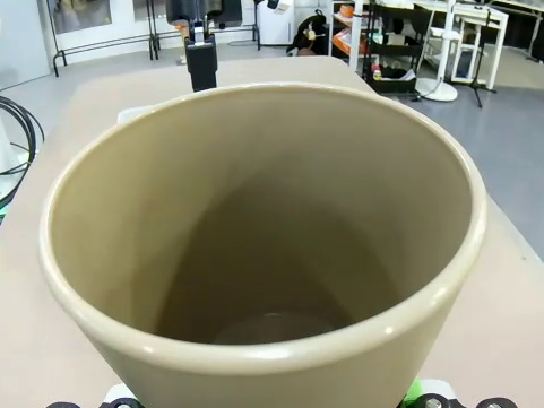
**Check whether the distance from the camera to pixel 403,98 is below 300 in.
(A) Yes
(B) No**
(A) Yes

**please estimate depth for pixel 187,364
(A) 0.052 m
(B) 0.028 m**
(A) 0.052 m

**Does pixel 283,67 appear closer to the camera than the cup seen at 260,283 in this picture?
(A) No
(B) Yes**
(A) No

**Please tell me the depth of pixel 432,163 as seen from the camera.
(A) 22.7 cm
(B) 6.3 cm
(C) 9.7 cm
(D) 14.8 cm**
(C) 9.7 cm

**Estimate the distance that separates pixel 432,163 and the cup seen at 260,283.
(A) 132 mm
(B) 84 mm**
(B) 84 mm

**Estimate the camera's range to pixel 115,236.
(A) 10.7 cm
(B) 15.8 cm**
(A) 10.7 cm

